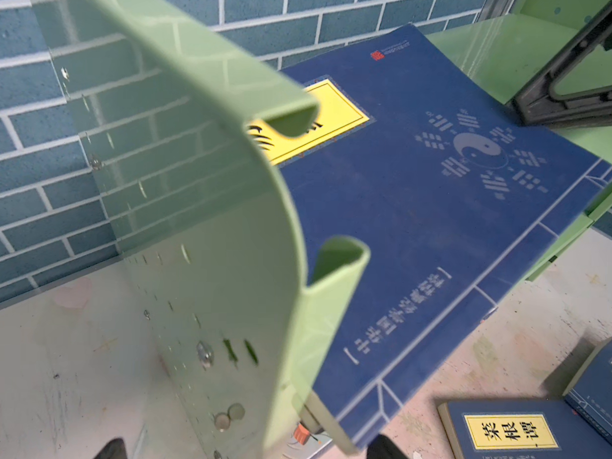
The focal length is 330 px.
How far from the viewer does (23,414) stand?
29.6cm

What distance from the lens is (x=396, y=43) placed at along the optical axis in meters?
0.213

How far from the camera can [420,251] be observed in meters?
0.125

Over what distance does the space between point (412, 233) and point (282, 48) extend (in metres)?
0.419

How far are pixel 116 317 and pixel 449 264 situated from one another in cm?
40.8

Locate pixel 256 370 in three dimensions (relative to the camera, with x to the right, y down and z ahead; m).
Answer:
(-0.011, 0.029, 0.070)

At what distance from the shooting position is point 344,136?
6.44 inches

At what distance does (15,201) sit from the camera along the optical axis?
33.8 centimetres

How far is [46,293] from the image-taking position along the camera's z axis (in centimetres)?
39.2

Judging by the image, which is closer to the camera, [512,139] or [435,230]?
[435,230]

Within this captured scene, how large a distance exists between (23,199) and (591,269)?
0.821 m

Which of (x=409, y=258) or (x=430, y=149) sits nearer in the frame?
(x=409, y=258)

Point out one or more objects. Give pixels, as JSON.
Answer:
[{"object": "side panel", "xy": [220, 191]}]

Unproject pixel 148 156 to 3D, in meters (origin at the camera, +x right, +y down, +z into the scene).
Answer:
(-0.040, -0.017, 0.079)

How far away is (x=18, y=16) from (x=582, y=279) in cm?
78.3

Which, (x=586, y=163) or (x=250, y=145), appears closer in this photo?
(x=250, y=145)

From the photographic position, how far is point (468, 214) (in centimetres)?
14.1

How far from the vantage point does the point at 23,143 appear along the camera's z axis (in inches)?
12.43
